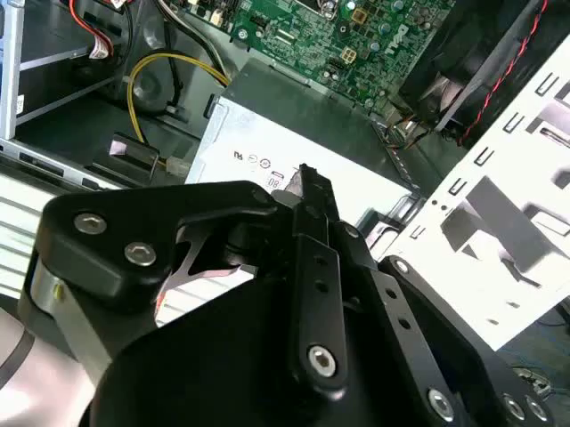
greater camera distance (the surface at (89, 170), the surface at (86, 279))	the surface at (89, 170)
the surface at (47, 35) depth from viewpoint	10 inches
range to the surface at (266, 316)	3 inches
nearer of the surface at (124, 65) and the surface at (119, 257)	the surface at (119, 257)
the surface at (39, 332) range from camera	3 inches
